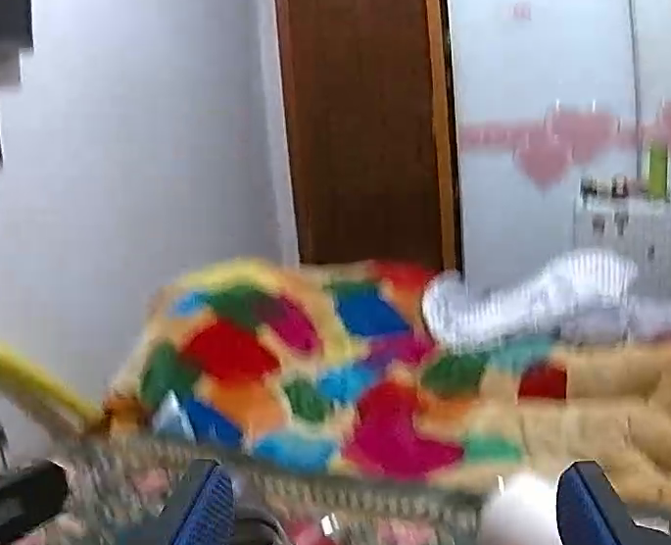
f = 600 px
<question>Find the distance between the spot at (531, 542) and the camera. Round it.</question>
<answer>0.4 metres</answer>
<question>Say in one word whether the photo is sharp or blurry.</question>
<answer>Blurry</answer>
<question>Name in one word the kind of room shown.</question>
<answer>Bedroom</answer>
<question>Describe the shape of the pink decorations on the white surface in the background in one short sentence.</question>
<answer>They are heart-shaped.</answer>
